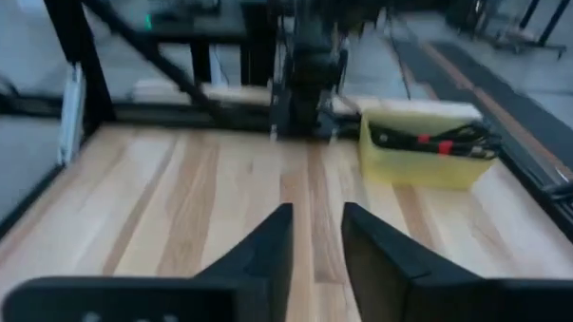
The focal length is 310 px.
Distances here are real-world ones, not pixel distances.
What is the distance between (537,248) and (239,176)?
1.395ft

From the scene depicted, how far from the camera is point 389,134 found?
1.619 ft

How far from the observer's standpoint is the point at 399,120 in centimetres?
53.2

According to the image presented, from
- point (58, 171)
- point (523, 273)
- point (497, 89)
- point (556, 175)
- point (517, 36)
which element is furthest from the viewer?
point (517, 36)

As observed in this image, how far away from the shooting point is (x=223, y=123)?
0.557 meters

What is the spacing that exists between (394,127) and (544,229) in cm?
26.1

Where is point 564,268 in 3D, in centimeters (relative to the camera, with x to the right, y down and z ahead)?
(35.7, 13.8, 38.5)

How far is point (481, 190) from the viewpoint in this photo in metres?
0.491

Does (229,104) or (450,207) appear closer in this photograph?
(450,207)

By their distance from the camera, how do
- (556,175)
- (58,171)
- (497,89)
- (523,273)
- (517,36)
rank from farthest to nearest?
(517,36) → (497,89) → (556,175) → (58,171) → (523,273)

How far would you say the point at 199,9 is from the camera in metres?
0.938

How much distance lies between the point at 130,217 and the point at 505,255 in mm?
487

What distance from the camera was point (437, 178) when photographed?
463 mm

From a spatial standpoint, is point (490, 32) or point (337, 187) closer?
point (337, 187)

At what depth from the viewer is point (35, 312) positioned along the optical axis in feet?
0.112

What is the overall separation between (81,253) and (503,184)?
0.621 meters

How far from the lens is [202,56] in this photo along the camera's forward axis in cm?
86.7

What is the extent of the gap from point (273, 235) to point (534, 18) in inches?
213.85

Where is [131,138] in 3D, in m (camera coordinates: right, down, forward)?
(-0.262, -0.039, 0.520)

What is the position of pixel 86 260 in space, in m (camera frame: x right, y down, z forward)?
(-0.223, 0.111, 0.340)

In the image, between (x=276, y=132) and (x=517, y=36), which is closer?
(x=276, y=132)

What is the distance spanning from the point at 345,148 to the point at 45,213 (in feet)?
1.477

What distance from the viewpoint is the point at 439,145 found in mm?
464
